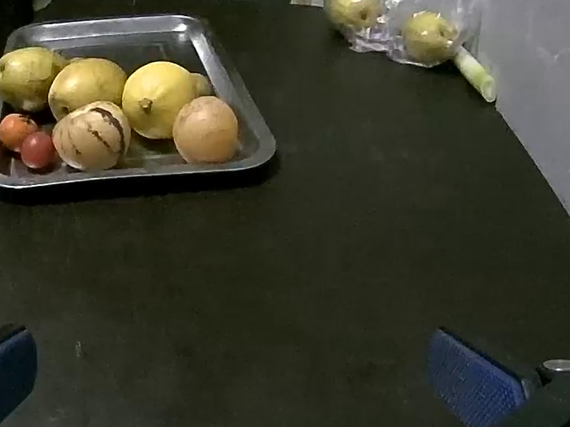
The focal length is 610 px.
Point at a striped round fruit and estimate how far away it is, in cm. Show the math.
Location: (89, 134)
Endpoints: (60, 156), (129, 122)
Size in pixels = sqrt((129 - 60)^2 + (156 - 122)^2) = 77 px
Actual size: about 5.0 cm
Distance = focal length * actual size / size in pixels = 610 * 5.0 / 77 = 39.6 cm
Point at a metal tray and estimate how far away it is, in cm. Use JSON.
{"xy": [137, 28], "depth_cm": 61.5}
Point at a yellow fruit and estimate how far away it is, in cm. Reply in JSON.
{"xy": [158, 97], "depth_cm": 40.7}
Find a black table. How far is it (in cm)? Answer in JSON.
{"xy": [267, 274], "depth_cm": 33.5}
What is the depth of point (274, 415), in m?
0.258
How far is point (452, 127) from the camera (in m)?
0.498
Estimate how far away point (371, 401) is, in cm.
26.7
